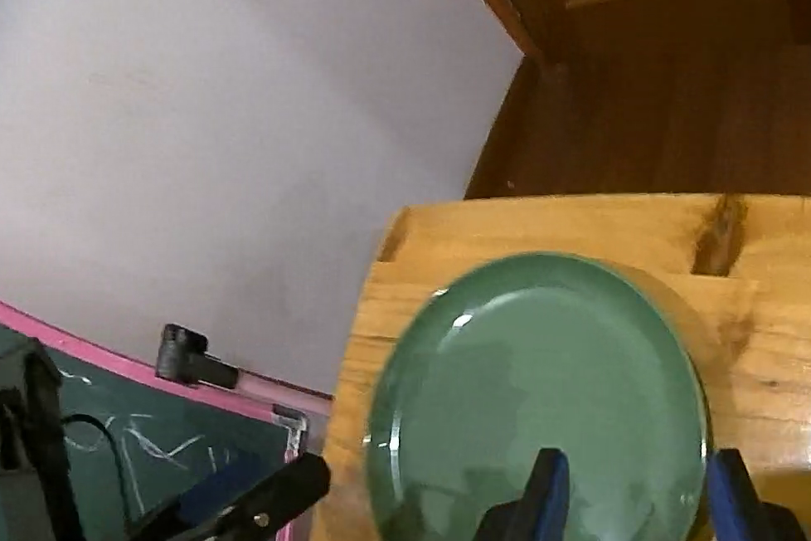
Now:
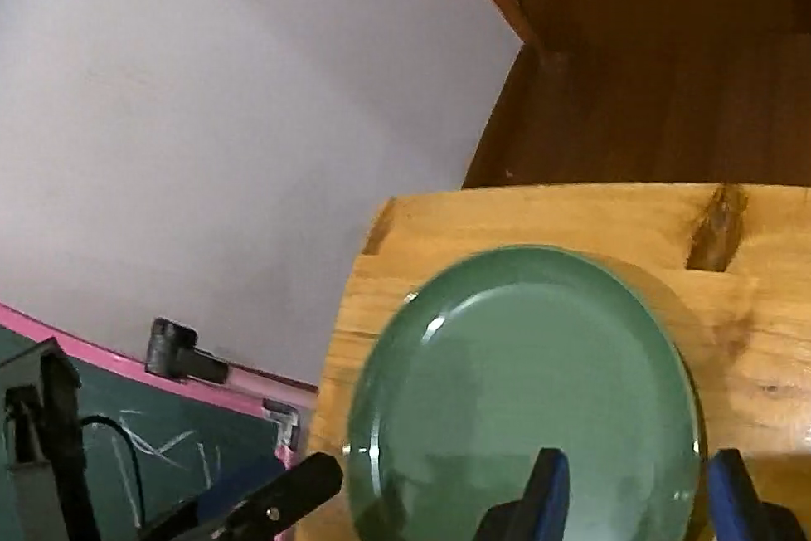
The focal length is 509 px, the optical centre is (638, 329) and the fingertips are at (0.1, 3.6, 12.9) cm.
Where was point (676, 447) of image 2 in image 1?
[683, 446]
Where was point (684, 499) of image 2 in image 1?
[689, 501]
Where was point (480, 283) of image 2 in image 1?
[494, 288]
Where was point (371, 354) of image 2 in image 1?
[390, 358]
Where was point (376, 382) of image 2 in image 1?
[395, 384]
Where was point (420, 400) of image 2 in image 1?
[437, 403]
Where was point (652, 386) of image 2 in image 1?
[661, 387]
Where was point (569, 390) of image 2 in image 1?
[580, 390]
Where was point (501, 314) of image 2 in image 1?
[514, 318]
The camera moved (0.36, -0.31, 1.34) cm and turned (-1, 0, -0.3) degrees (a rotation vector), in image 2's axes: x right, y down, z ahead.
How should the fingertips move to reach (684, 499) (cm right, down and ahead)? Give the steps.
In image 1: (689, 501)
Lens distortion: small
Corrected for the turn = (689, 501) rotated by (1, 0, 0.3) degrees = (688, 491)
Disparity in y = 491 - 499 = -8 px, too small to triangulate
Estimated depth: about 16.4 cm
Right of the camera: about 1.6 cm
Down from the camera: about 5.7 cm
Offset = (right, down, depth) - fingertips = (1.6, 5.7, 16.4) - (0.1, 3.6, 12.9) = (1.5, 2.1, 3.5) cm
Between the fingers? no
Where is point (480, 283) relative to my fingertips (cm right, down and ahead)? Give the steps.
In image 1: (494, 288)
Lens distortion: too large to triangulate
Estimated depth: about 22.5 cm
Right of the camera: about -7.2 cm
Down from the camera: about -2.1 cm
Offset = (right, down, depth) - fingertips = (-7.2, -2.1, 22.5) - (0.1, 3.6, 12.9) = (-7.3, -5.7, 9.6) cm
Between the fingers? no
